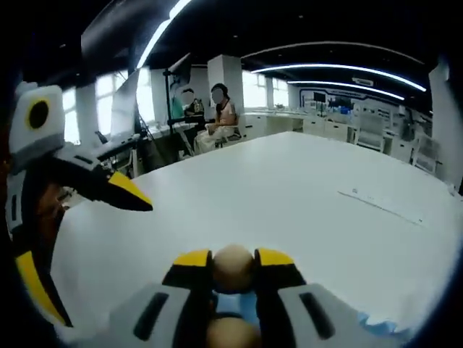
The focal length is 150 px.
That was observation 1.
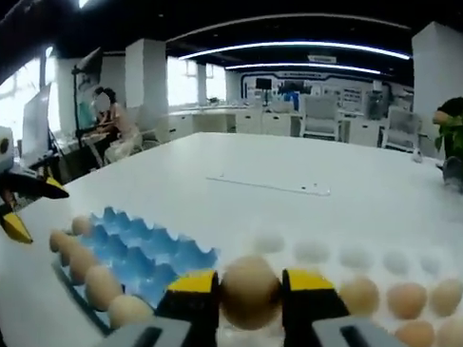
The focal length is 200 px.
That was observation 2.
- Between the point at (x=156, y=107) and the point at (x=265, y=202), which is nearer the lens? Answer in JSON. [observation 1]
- {"answer": "point at (x=265, y=202)"}
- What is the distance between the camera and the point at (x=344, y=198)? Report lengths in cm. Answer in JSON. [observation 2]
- {"answer_cm": 36.0}
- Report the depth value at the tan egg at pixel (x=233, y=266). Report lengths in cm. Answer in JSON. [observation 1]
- {"answer_cm": 10.4}
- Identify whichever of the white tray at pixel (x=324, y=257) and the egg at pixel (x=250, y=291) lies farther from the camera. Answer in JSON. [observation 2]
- {"answer": "white tray"}
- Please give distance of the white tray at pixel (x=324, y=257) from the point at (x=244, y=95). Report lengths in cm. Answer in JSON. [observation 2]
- {"answer_cm": 688.4}
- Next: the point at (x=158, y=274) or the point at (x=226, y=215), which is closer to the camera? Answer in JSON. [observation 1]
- {"answer": "point at (x=158, y=274)"}
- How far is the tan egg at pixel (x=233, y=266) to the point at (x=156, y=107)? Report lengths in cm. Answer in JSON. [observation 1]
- {"answer_cm": 466.6}
